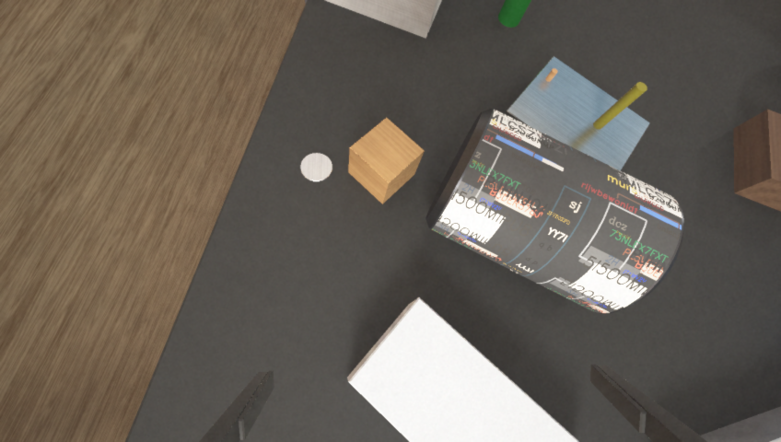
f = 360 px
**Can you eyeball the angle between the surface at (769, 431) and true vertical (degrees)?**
Approx. 0°

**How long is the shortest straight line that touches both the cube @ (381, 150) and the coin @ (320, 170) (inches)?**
Approx. 0.4 in

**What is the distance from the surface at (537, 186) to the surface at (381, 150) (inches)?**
Approx. 3.5 in

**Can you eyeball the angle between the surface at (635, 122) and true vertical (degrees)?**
Approx. 90°

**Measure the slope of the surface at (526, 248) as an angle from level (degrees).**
Approx. 64°

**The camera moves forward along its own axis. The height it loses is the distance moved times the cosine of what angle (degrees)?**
Approx. 21°

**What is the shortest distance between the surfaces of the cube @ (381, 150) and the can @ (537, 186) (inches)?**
Approx. 0.7 in

